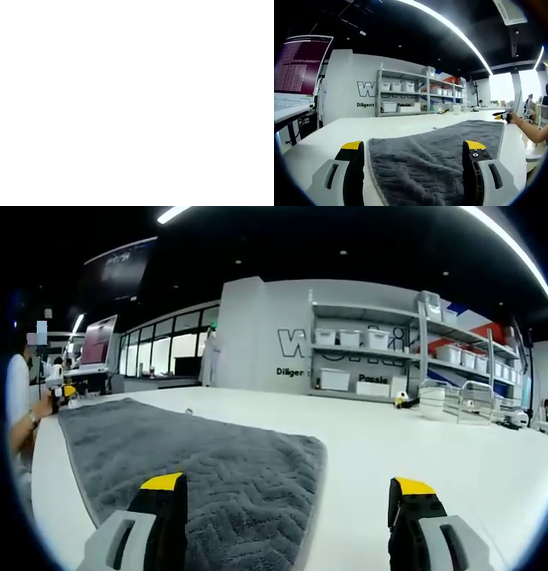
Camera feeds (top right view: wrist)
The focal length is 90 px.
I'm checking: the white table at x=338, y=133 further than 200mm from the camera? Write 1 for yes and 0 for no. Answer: 1
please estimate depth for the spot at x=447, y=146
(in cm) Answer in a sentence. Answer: The z-distance from the camera to the spot at x=447, y=146 is 24.0cm.
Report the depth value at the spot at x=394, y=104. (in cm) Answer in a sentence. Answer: The camera sees the spot at x=394, y=104 at a depth of 251.6cm.
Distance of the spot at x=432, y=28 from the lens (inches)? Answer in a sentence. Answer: Measured from the camera, the spot at x=432, y=28 is 66.7in away.
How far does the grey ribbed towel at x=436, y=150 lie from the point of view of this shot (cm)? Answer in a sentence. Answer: The distance between the lens and the grey ribbed towel at x=436, y=150 is 21.9cm.
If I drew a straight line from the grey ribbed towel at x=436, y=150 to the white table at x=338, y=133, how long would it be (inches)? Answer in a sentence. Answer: The Euclidean distance from the grey ribbed towel at x=436, y=150 to the white table at x=338, y=133 measures 17.2in.
